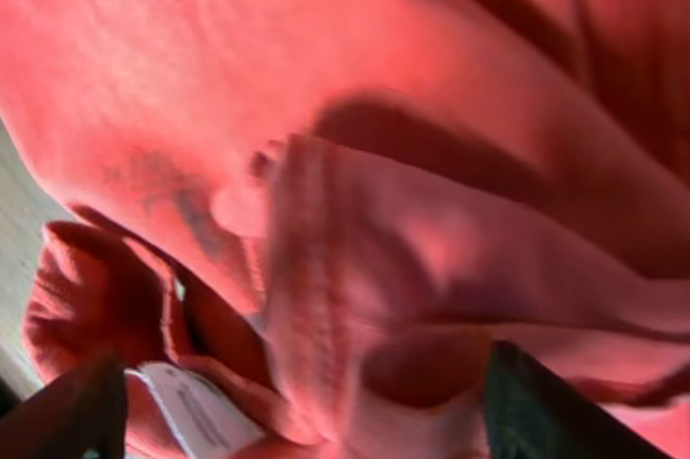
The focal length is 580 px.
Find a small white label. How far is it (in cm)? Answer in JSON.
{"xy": [212, 429], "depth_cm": 15.4}
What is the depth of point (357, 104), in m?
0.131
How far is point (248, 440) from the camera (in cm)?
15.6
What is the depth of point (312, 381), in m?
0.108
